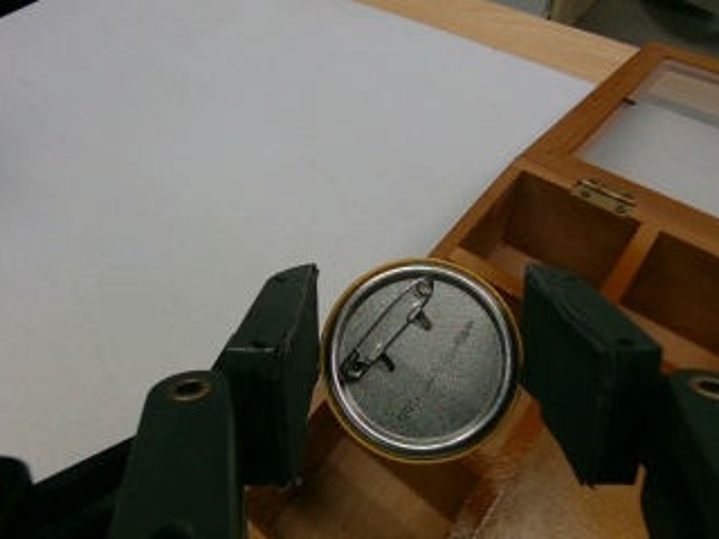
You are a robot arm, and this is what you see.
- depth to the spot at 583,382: 0.072 m
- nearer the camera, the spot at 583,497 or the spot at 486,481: the spot at 486,481
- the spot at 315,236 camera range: 0.277 m
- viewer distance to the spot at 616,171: 0.275 m
